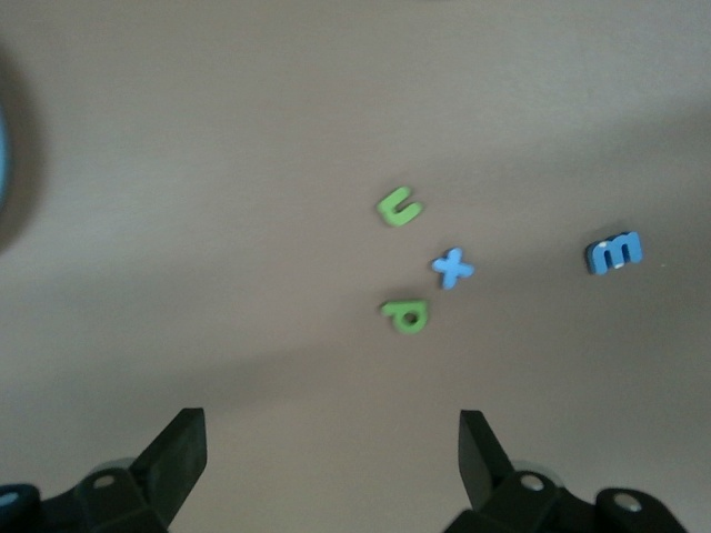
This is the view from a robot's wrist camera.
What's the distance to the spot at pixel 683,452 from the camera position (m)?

0.365 m

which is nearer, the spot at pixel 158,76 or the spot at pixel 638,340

the spot at pixel 158,76

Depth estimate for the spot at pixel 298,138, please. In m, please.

0.303 m

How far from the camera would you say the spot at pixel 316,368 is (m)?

0.337 m

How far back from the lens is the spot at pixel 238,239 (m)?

0.315 m

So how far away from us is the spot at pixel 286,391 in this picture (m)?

0.340 m

